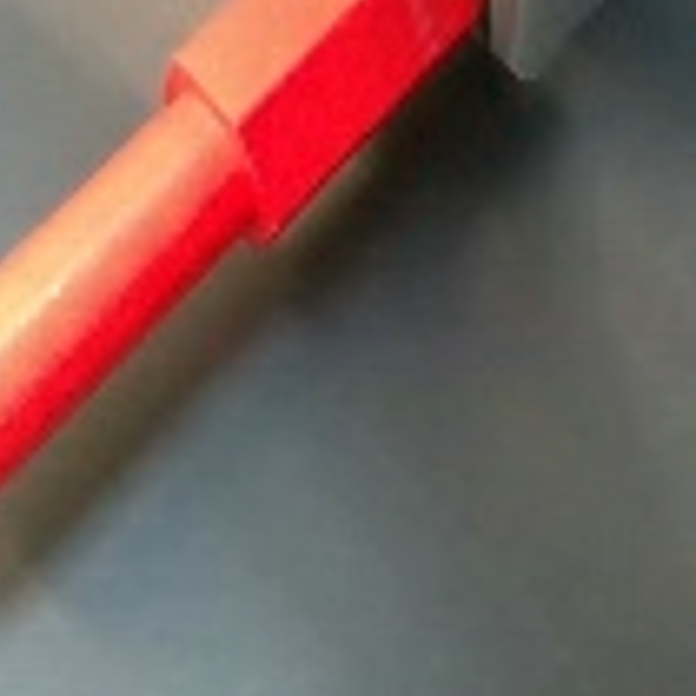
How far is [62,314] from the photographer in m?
0.125

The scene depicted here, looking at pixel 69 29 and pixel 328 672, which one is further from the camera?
pixel 69 29

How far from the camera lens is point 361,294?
0.142 m

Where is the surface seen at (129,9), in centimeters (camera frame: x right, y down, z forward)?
(-3.5, -4.1, 16.4)

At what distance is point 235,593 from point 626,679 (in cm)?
4.6

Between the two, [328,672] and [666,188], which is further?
[666,188]

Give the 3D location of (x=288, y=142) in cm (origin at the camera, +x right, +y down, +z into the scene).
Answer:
(-0.8, -2.0, 13.1)

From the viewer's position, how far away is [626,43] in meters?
0.156

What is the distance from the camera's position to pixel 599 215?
0.473ft

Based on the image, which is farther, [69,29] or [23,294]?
[69,29]

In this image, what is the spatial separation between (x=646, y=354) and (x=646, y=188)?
0.020 metres

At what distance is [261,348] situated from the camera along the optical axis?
0.139 m

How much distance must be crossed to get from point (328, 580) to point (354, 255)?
0.035m

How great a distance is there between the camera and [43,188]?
0.151 m

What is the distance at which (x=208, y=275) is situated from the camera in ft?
0.473

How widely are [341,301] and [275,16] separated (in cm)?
3.0

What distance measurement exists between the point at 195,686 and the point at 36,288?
0.039m

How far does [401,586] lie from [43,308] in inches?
1.93

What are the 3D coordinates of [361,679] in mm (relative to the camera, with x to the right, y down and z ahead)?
(2, 28, 123)

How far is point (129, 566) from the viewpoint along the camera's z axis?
12.9 cm

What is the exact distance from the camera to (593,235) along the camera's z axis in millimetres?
143
